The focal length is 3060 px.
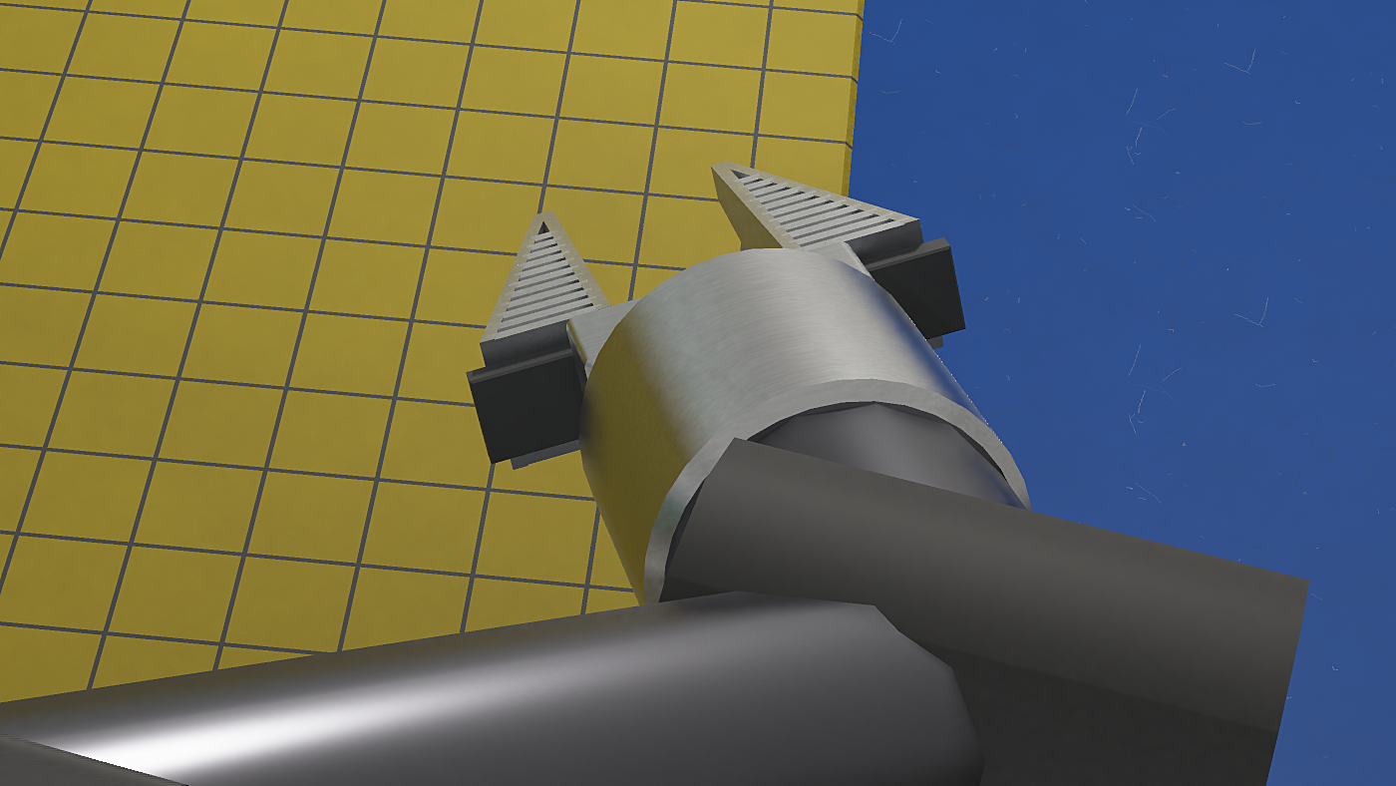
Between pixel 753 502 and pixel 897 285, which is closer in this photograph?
pixel 753 502

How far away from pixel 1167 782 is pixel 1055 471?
1.319m

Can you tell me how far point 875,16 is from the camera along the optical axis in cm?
202.1

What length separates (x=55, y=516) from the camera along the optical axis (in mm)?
761

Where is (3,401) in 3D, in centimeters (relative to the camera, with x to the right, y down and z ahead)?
(-17.9, 0.2, 78.7)

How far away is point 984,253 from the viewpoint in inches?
73.62

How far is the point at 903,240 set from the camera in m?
0.644

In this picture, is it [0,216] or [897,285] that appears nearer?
[897,285]

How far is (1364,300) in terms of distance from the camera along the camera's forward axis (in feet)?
6.080

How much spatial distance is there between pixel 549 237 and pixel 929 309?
0.101 meters

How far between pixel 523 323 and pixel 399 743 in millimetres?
264

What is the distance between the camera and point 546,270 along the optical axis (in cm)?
67.4

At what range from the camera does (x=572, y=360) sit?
0.633 metres

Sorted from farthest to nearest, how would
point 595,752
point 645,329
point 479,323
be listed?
point 479,323 → point 645,329 → point 595,752

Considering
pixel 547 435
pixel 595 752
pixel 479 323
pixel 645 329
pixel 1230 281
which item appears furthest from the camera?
pixel 1230 281

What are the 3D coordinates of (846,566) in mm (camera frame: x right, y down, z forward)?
(22, 26, 456)

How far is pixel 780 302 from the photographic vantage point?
56.9cm

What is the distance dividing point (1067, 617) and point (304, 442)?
14.37 inches

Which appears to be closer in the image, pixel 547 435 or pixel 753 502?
pixel 753 502

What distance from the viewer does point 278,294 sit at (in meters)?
0.816

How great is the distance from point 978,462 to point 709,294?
0.076 meters

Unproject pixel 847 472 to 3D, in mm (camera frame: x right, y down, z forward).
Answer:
(23, 12, 478)

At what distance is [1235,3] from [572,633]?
1689 mm
